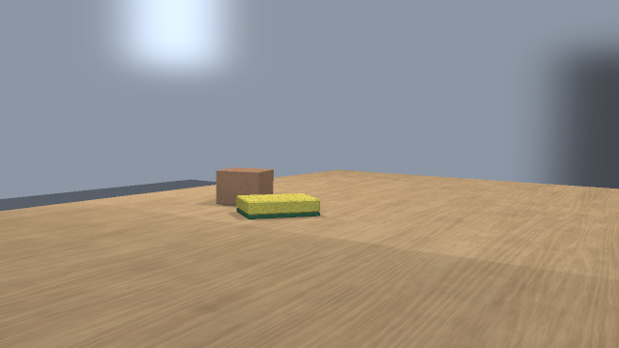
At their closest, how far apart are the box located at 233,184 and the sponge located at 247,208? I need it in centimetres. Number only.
4.0
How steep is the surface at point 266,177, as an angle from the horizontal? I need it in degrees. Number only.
90
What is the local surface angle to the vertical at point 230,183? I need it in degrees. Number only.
0
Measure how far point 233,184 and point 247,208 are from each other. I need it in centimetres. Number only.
13.6
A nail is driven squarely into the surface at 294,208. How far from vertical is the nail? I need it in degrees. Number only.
88
